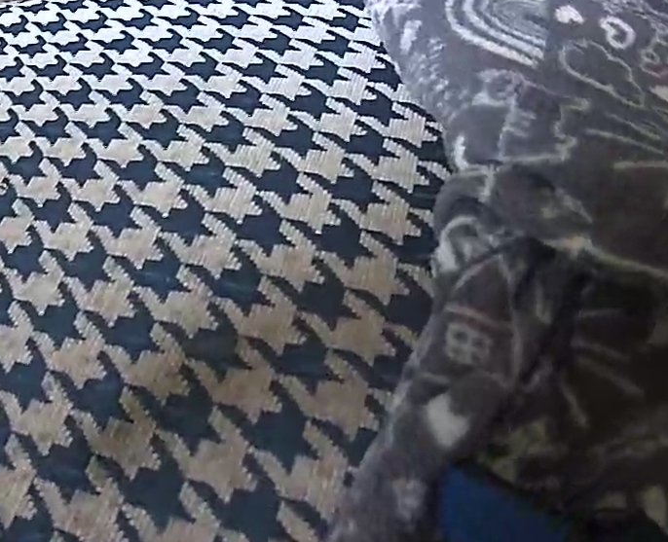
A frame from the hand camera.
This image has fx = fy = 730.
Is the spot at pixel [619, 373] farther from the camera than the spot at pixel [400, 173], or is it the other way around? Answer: The spot at pixel [400, 173].
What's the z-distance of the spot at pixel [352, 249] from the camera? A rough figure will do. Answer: Around 0.21 m.
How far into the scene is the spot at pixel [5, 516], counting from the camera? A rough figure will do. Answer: Around 0.15 m.
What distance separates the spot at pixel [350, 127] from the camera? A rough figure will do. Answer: Around 0.25 m.
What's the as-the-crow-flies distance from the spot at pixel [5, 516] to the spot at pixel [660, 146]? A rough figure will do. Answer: Around 0.18 m.
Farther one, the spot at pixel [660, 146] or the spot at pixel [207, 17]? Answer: The spot at pixel [207, 17].
